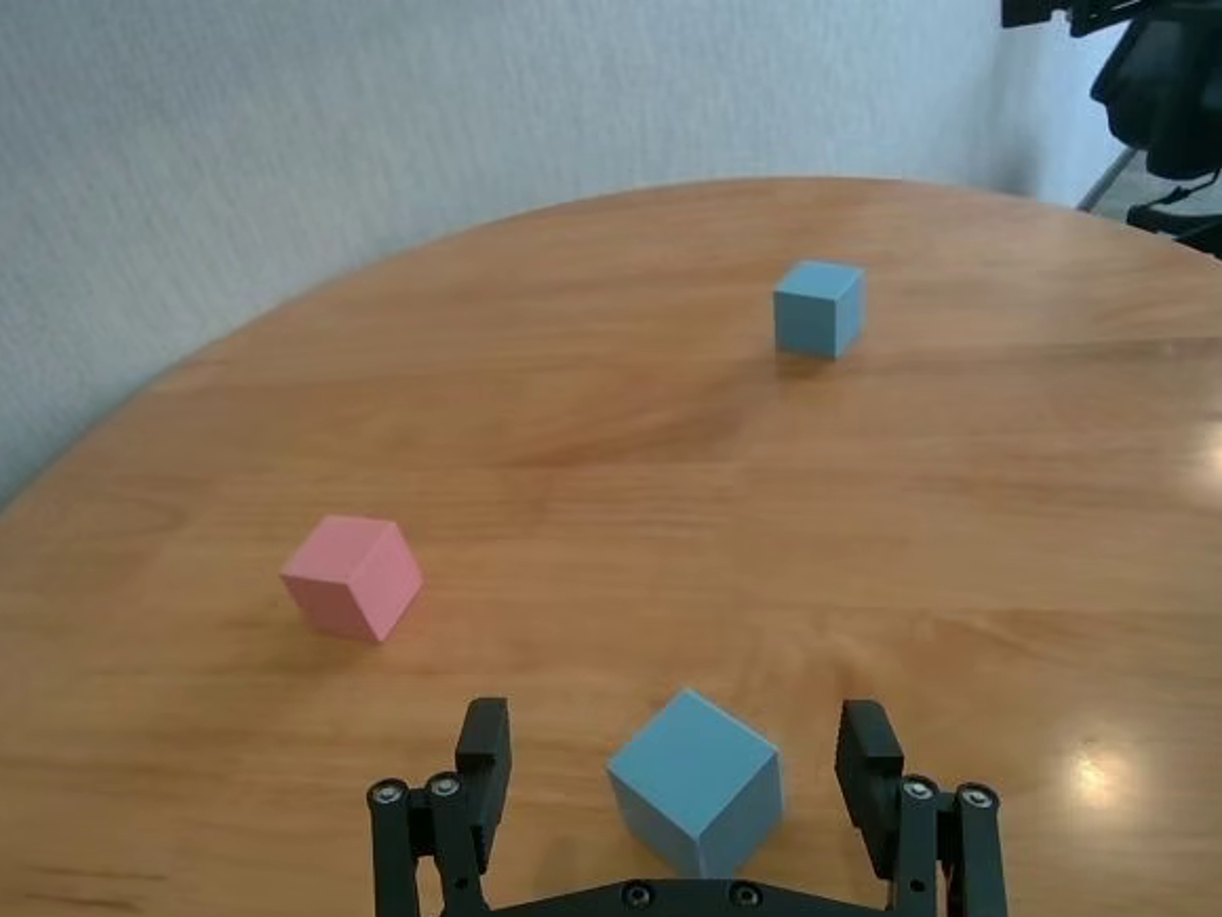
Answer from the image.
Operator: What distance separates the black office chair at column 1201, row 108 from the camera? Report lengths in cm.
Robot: around 131.8 cm
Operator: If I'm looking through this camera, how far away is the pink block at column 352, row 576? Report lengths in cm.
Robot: around 26.9 cm
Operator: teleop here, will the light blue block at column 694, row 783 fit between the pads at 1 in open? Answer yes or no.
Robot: no
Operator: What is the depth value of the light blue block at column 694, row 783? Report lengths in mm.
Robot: around 191 mm
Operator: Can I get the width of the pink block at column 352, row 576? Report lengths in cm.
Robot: around 4.2 cm
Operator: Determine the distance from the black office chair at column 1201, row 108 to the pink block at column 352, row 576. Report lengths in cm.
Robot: around 161.1 cm
